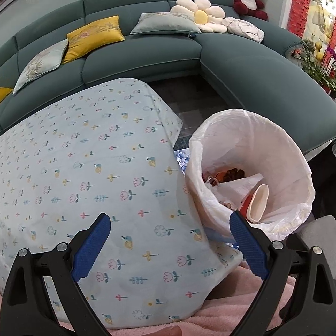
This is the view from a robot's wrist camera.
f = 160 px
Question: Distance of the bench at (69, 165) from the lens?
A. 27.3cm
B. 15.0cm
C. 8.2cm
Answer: A. 27.3cm

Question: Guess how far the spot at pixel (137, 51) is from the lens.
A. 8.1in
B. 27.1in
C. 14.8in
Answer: B. 27.1in

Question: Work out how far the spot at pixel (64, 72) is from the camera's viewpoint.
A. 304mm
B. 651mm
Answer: B. 651mm

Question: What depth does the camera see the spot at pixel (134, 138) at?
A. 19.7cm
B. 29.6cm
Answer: B. 29.6cm

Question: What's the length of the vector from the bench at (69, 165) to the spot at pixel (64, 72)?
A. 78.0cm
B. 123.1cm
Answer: A. 78.0cm

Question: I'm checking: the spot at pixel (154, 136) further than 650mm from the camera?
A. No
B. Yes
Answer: A. No

